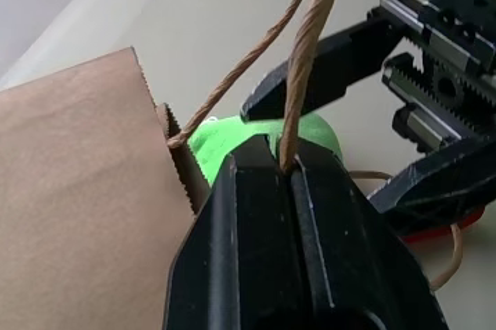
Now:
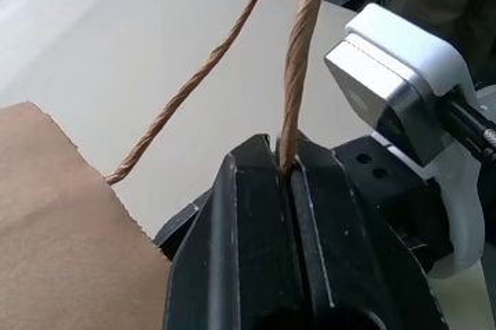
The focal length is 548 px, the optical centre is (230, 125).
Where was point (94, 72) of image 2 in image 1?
[158, 67]
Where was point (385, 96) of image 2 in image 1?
moved
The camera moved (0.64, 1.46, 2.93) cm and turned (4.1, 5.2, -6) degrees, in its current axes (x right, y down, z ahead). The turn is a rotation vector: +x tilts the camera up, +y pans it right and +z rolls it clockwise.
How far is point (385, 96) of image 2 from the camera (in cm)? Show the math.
Match in image 1: it moved, so can't triangulate
Depth by eye ≈ 17.0 cm
